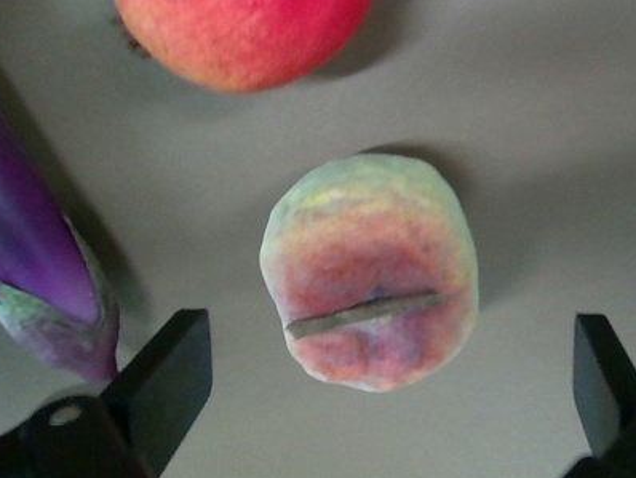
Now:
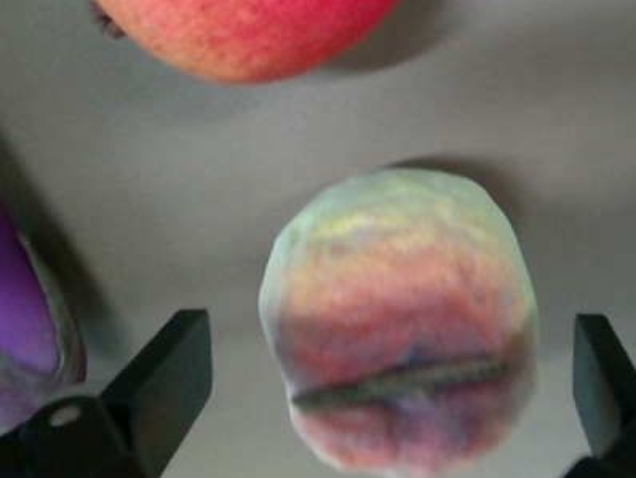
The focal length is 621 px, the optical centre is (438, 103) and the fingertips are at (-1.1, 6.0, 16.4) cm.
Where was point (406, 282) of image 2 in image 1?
[369, 237]
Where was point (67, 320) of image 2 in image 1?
[104, 282]
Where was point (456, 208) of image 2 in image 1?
[408, 183]
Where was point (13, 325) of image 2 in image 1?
[63, 286]
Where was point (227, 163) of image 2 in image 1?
[230, 152]
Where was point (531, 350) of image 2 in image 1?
[468, 287]
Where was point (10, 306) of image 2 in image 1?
[59, 271]
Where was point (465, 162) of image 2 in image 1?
[422, 146]
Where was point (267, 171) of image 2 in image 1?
[262, 158]
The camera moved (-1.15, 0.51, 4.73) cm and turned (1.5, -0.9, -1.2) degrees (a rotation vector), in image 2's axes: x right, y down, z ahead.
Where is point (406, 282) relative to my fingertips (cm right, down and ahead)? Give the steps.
In image 1: (369, 237)
Lens distortion: small
Corrected for the turn = (369, 237) rotated by (-1.5, 0.9, 1.2) degrees = (376, 252)
Shift in x = 376 − 406 = -30 px
Pixels from centre = 376 − 438 = -62 px
Depth = (focal length × move right − pixels from centre × move ahead) / shift = (621 × (-1.15) − (-62) × 4.73) / (-30) = (-714.15 − (-293.26)) / (-30) = -420.89 / (-30) = 14.0 cm
Right of the camera = (x − centre x) × depth / focal length = (406 − 438) × 14.0 / 621 = -0.7 cm
Down from the camera = (y − centre y) × depth / focal length = (282 − 103) × 14.0 / 621 = 4.0 cm
Offset = (right, down, depth) − fingertips = (-0.7, 4.0, 14.0) − (-1.1, 6.0, 16.4) = (0.4, -2.0, -2.4) cm
Between the fingers? no
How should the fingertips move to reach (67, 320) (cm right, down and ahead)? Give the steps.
In image 1: (104, 282)
Lens distortion: small
Corrected for the turn = (104, 282) rotated by (-1.5, 0.9, 1.2) degrees = (110, 291)
Shift in x = 110 − 67 = 43 px
Pixels from centre = 110 − 438 = -328 px
Depth = (focal length × move right − pixels from centre × move ahead) / shift = (621 × (-1.15) − (-328) × 4.73) / 43 = (-714.15 − (-1551.44)) / 43 = 837.29 / 43 = 19.5 cm
Right of the camera ≈ -11.8 cm
Down from the camera ≈ 6.9 cm
Offset = (right, down, depth) − fingertips = (-11.8, 6.9, 19.5) − (-1.1, 6.0, 16.4) = (-10.7, 0.9, 3.1) cm
Between the fingers? no
